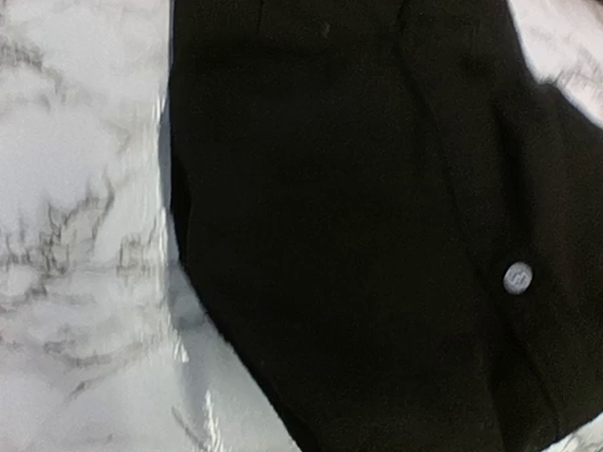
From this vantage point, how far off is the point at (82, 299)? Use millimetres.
172 millimetres or so.

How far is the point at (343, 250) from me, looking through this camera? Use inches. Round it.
That's 8 inches.

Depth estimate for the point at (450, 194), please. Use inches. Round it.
Approximately 9 inches.

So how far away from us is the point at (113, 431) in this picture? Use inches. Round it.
I'd estimate 6 inches.

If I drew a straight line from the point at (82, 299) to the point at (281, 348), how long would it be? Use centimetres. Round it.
Looks like 9 centimetres.

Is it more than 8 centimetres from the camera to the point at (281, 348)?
Yes

